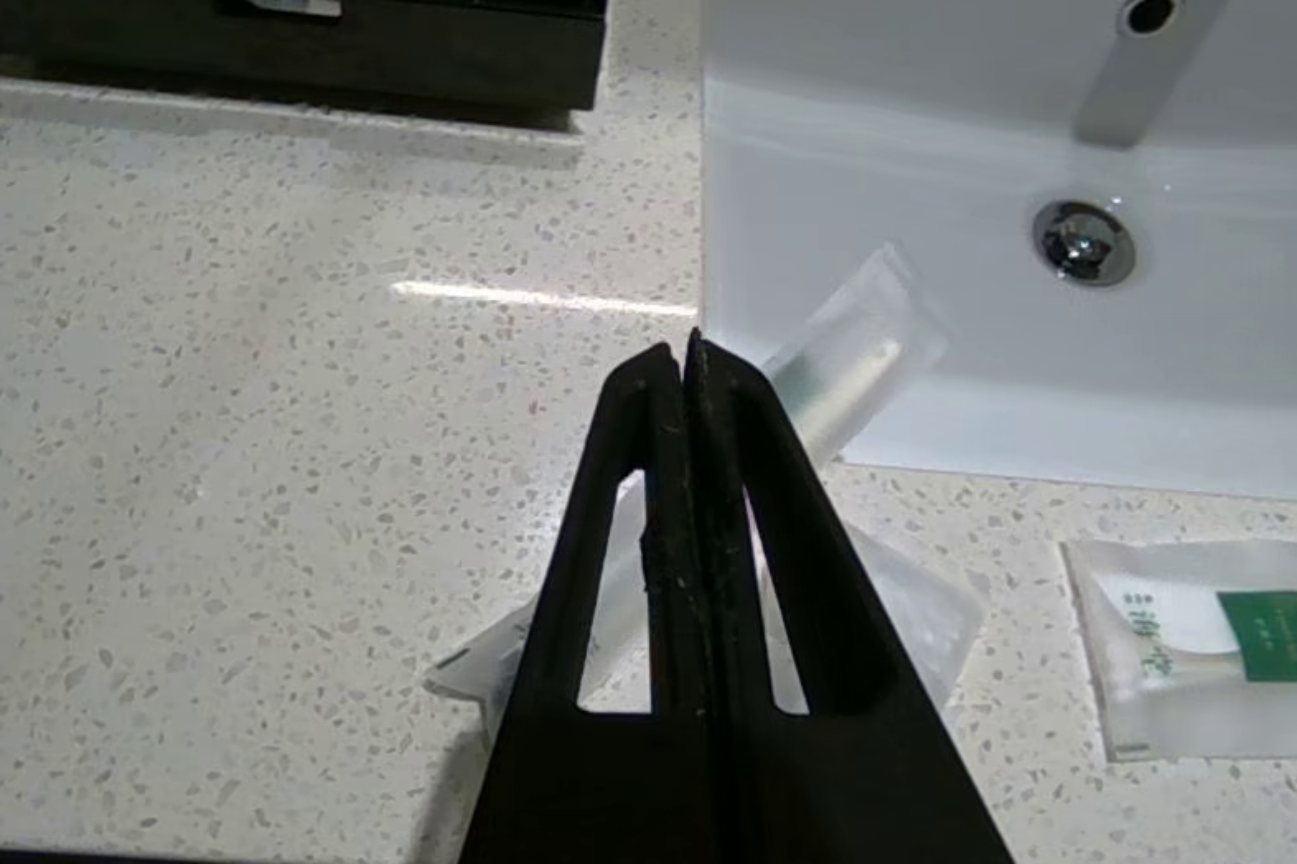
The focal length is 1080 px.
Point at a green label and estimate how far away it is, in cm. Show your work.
Pixel: (1271, 622)
Endpoints: (1258, 592), (1291, 682)
Apparent size = sqrt((1291 - 1258)**2 + (682 - 592)**2) = 96 px
Real size ~ 2.7 cm
Depth = focal length * real size / apparent size = 1080 * 2.7 / 96 = 30.4 cm
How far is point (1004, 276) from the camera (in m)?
0.57
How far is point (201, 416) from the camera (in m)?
0.33
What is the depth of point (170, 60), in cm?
36.4
